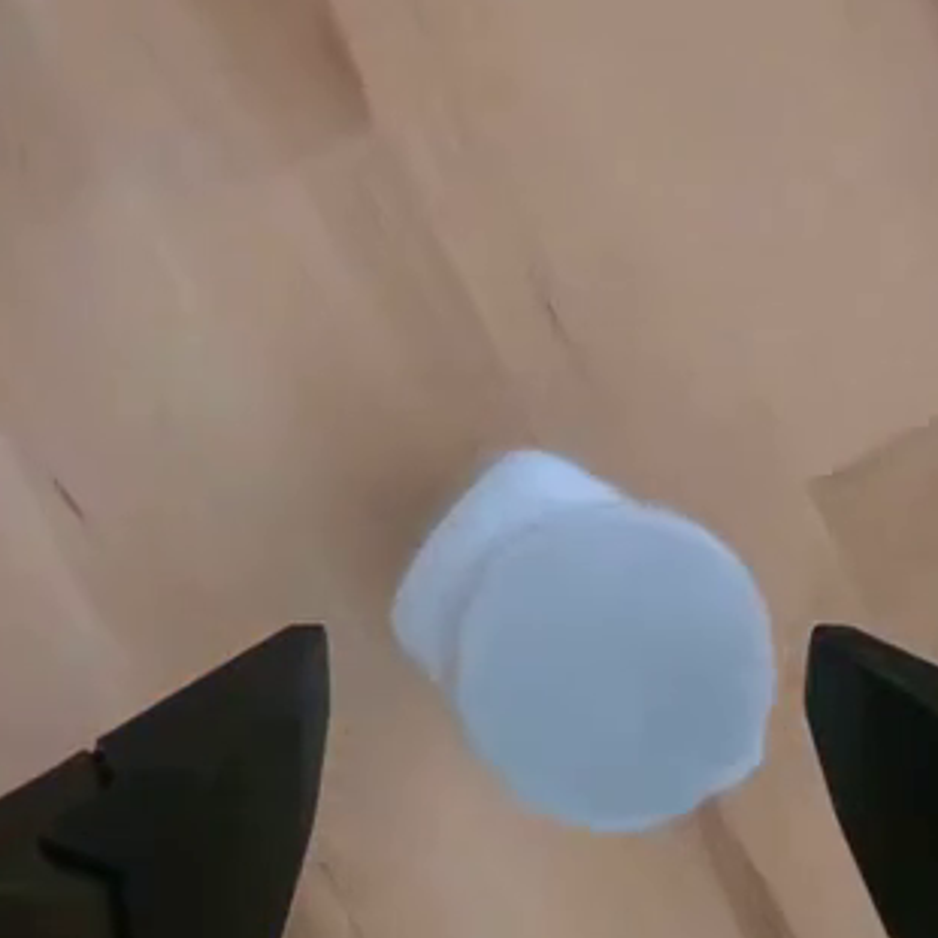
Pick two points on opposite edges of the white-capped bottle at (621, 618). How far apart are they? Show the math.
Physical span ≈ 3.5 cm
Endpoints: (483, 757), (707, 532)
Apparent span = √((707 − 483)² + (757 − 532)²) = 317 px
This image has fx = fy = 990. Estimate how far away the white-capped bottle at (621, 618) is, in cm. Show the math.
Depth = focal length × physical span / apparent span = 990 × 3.5 / 317 = 10.9 cm
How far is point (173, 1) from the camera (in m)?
0.19
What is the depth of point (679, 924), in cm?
20.8
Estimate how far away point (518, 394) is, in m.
0.20
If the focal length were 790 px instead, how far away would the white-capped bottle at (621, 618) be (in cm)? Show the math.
Depth = focal length × physical span / apparent span = 790 × 3.5 / 317 = 8.7 cm
